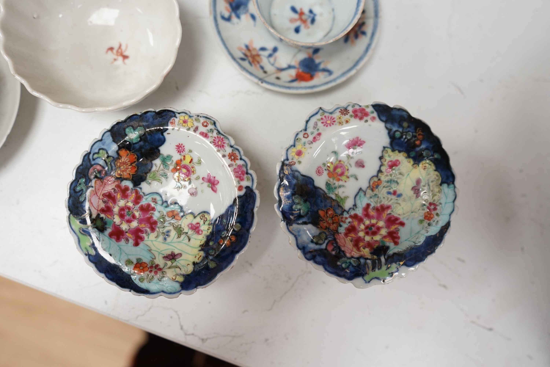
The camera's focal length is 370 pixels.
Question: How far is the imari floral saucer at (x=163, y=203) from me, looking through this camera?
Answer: 245 mm

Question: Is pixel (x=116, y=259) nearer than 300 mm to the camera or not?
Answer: yes

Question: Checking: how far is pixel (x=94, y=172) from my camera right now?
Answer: 231 mm

